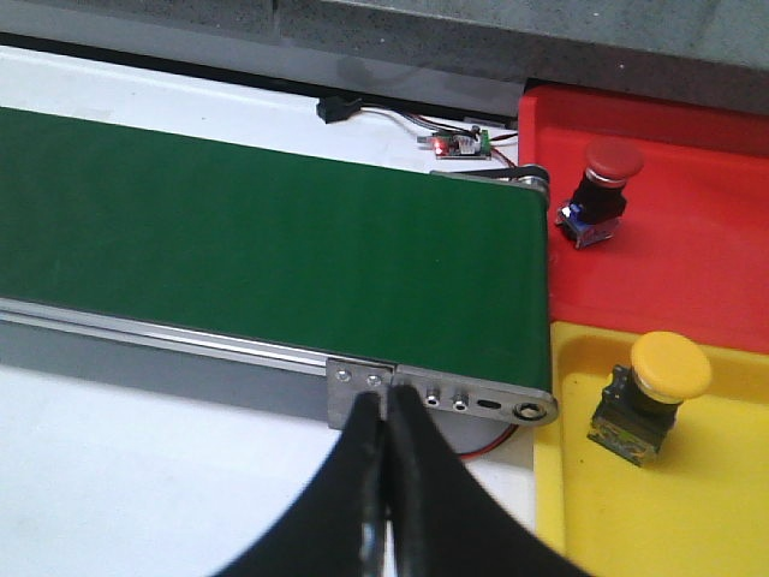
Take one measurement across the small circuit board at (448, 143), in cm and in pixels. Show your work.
Real size ~ 6.0 cm
Opposite edges: (419, 143), (489, 143)
Size in pixels = 489 - 419 = 70 px
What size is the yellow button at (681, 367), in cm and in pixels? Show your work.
Real size ~ 3.6 cm
Opposite edges: (633, 367), (710, 367)
Size in pixels = 710 - 633 = 77 px
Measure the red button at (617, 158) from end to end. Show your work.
Real size ~ 3.6 cm
Opposite edges: (586, 158), (643, 158)
Size in pixels = 643 - 586 = 57 px
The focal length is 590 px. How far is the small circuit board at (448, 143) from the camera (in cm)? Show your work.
Distance from the camera = focal length * real size / size in pixels = 590 * 6.0 / 70 = 50.6 cm
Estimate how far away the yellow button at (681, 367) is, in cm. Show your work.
Distance from the camera = focal length * real size / size in pixels = 590 * 3.6 / 77 = 27.6 cm
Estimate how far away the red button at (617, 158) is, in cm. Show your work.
Distance from the camera = focal length * real size / size in pixels = 590 * 3.6 / 57 = 37.3 cm
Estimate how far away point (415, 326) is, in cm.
30.4
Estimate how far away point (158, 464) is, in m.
0.320
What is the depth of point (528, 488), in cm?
32.3
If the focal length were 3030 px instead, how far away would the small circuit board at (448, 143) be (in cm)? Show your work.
Distance from the camera = focal length * real size / size in pixels = 3030 * 6.0 / 70 = 259.7 cm
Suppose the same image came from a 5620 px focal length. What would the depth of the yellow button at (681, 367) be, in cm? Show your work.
Distance from the camera = focal length * real size / size in pixels = 5620 * 3.6 / 77 = 262.8 cm
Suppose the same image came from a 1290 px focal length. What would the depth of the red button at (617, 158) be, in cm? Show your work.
Distance from the camera = focal length * real size / size in pixels = 1290 * 3.6 / 57 = 81.5 cm
